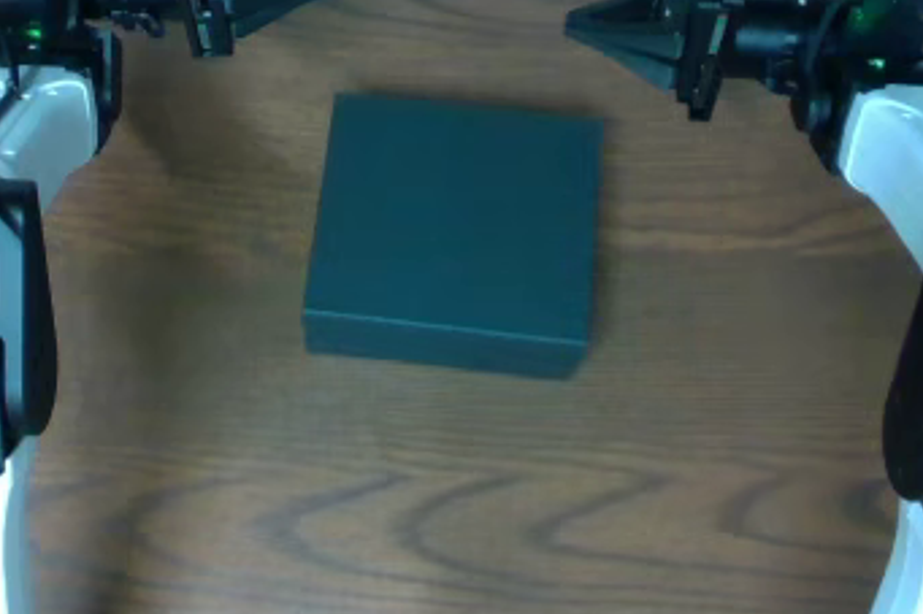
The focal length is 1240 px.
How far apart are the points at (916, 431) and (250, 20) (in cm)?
46.9
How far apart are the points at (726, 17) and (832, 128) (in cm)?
9.3
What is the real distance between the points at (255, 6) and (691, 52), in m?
0.275
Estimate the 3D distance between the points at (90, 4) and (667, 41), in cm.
36.1
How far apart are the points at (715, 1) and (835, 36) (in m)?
0.083
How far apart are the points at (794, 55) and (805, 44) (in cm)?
0.9
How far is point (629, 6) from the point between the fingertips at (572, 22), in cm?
3.8
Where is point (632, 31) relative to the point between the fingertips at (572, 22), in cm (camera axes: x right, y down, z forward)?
3.4, 1.1, -2.6
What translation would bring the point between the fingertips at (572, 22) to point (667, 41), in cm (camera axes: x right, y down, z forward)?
5.4, 2.0, -3.3
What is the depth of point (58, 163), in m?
0.709
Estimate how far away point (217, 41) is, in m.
0.808
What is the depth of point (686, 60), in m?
0.786
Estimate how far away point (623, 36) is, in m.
0.785
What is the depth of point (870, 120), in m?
0.682
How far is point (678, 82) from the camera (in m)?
0.790
